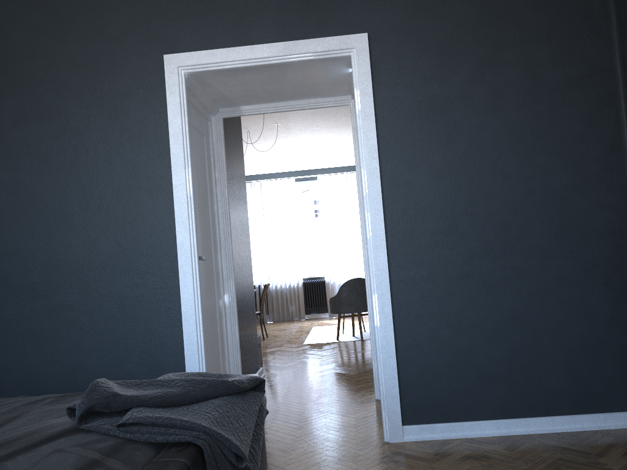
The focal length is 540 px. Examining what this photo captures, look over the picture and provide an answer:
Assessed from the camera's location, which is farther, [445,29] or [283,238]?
[283,238]

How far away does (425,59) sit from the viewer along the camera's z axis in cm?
306

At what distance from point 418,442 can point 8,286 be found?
250 centimetres

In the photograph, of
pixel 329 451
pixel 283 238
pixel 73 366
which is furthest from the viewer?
pixel 283 238

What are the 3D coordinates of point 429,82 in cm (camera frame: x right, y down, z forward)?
(65, -91, 305)

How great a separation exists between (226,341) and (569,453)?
230 cm

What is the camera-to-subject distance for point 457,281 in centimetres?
299

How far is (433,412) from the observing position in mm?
2976

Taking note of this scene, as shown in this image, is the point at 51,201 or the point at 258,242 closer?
the point at 51,201

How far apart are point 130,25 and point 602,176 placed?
2.81m

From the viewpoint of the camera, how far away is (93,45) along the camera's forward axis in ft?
10.5

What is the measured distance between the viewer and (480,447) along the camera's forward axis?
277 centimetres

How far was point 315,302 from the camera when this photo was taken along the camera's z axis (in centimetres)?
1055

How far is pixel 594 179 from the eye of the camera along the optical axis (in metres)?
2.97

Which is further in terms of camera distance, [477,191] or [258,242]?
[258,242]

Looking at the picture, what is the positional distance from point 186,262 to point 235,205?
1.63 m

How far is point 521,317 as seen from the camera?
9.73 ft

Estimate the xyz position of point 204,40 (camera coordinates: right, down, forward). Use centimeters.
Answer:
(-63, -118, 315)

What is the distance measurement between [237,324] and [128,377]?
3.49ft

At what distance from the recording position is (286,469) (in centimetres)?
269

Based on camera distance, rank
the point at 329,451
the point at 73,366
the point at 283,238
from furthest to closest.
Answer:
the point at 283,238 > the point at 73,366 > the point at 329,451

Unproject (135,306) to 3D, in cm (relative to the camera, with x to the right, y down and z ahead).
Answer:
(-102, 36, 311)

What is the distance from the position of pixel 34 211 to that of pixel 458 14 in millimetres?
2685
